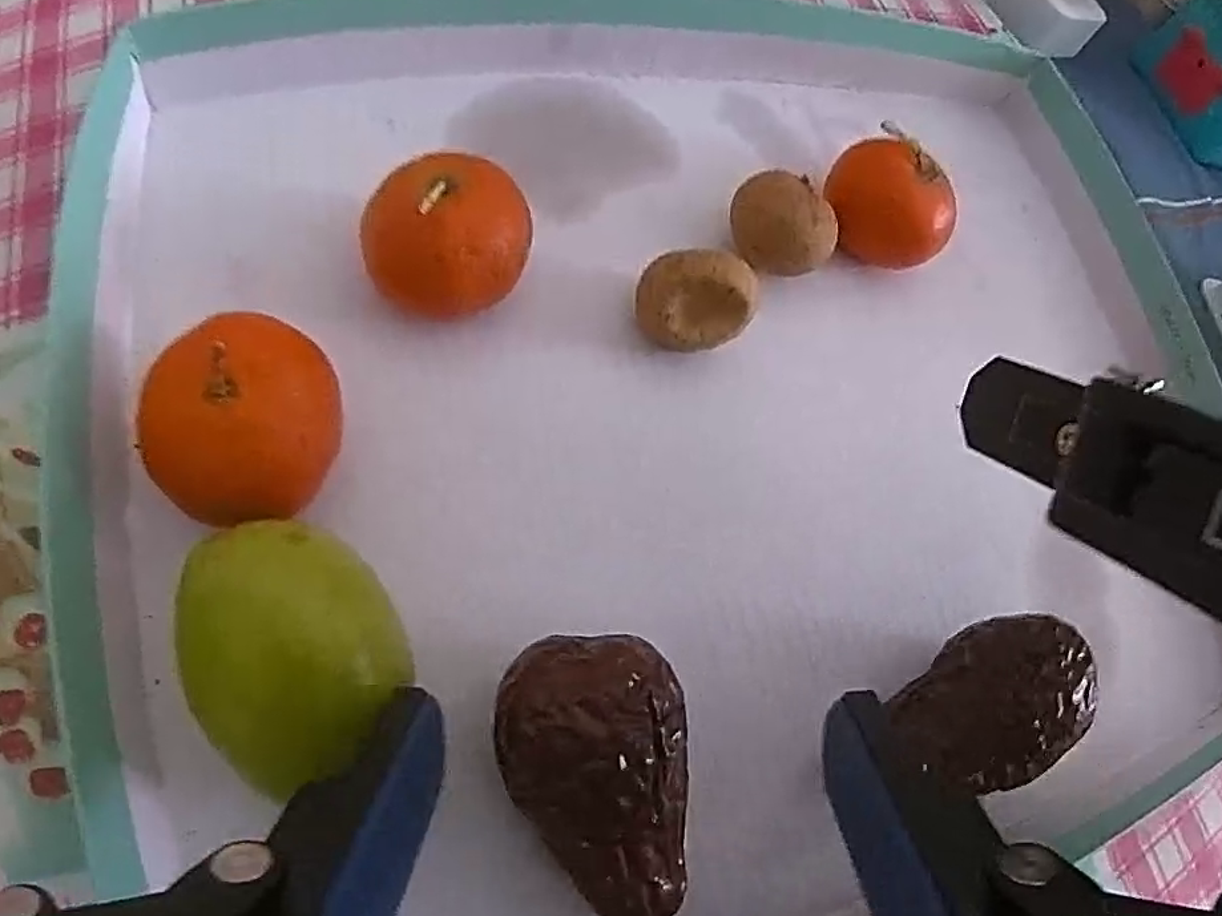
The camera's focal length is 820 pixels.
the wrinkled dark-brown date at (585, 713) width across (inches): 1.2
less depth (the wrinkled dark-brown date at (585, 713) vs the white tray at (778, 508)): wrinkled dark-brown date
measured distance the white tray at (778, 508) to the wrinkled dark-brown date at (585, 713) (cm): 7.2
